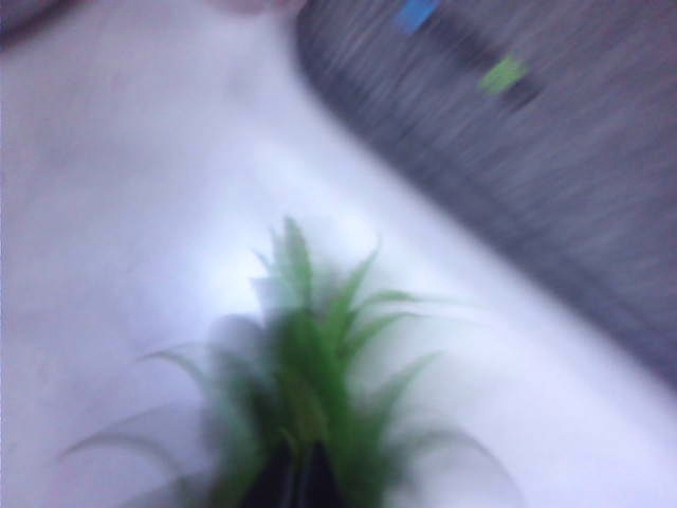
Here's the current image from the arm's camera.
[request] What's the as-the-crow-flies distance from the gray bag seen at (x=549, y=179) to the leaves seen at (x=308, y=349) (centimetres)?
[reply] 9.7 cm
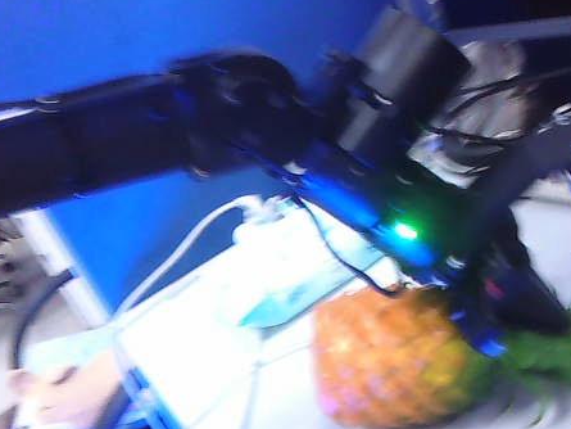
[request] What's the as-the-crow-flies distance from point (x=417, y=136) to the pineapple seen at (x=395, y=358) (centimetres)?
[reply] 16.1 cm
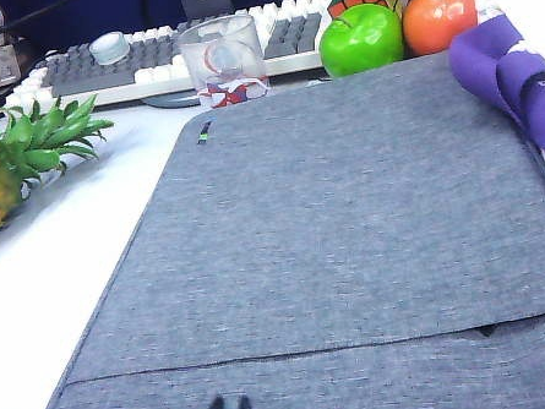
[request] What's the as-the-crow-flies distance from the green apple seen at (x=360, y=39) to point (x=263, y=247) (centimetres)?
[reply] 25.8 cm
